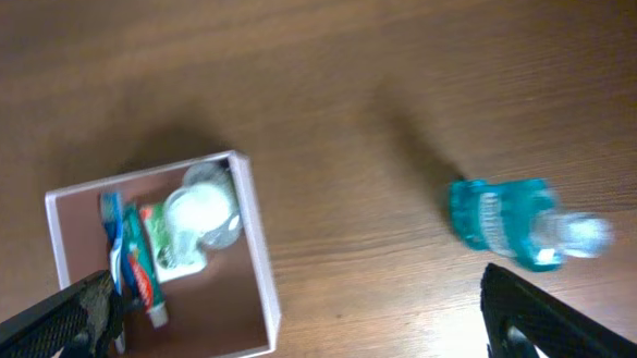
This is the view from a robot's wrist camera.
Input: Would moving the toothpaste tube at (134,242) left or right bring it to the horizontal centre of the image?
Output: right
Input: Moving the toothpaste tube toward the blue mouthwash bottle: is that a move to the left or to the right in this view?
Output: right
